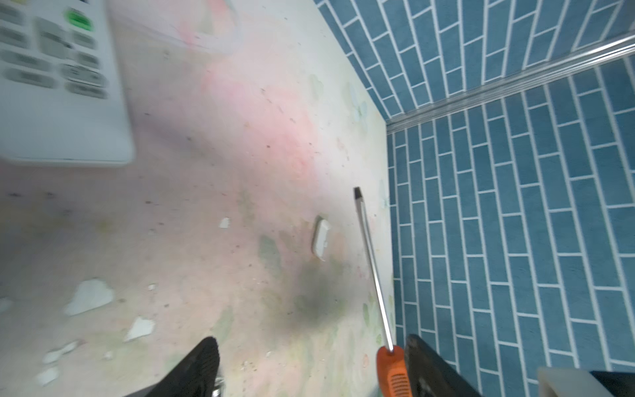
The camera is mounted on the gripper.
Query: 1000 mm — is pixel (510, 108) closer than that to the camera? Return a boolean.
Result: true
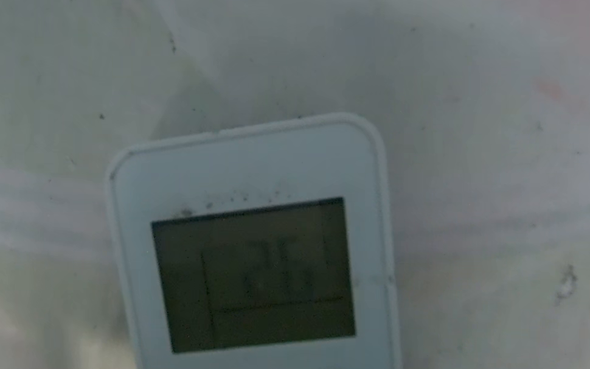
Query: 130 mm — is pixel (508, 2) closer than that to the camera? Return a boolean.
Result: true
